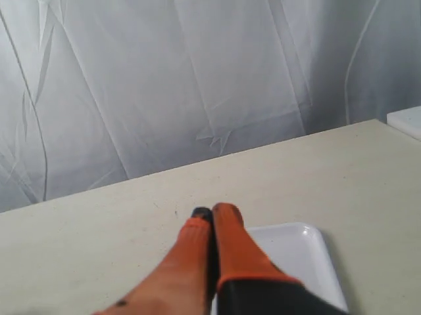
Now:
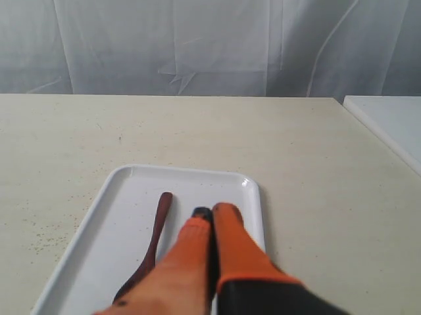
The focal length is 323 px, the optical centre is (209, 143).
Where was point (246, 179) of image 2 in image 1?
[306, 227]
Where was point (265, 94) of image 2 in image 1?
[304, 132]
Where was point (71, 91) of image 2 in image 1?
[126, 177]
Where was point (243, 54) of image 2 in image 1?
[271, 101]
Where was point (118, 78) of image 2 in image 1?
[163, 154]
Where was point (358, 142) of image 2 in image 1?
[414, 159]
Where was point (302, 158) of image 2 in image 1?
[359, 191]
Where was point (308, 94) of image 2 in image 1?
[348, 122]
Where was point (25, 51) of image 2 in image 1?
[81, 152]
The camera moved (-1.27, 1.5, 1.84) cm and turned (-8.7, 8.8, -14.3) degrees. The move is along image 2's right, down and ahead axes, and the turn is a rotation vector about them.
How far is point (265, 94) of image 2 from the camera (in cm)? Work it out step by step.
In image 1: (304, 132)
Lens distortion: small
With the camera's turn undone = (304, 132) rotated by (8.7, -8.8, 14.3) degrees = (259, 101)
Shift in y = 101 - 94 = 7 px, too small to triangulate
Depth ≈ 80.8 cm
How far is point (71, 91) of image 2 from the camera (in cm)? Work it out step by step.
In image 1: (126, 177)
Lens distortion: small
With the camera's turn undone = (126, 177) rotated by (8.7, -8.8, 14.3) degrees = (71, 100)
Shift in y = 100 - 91 = 9 px, too small to triangulate
Depth ≈ 77.8 cm
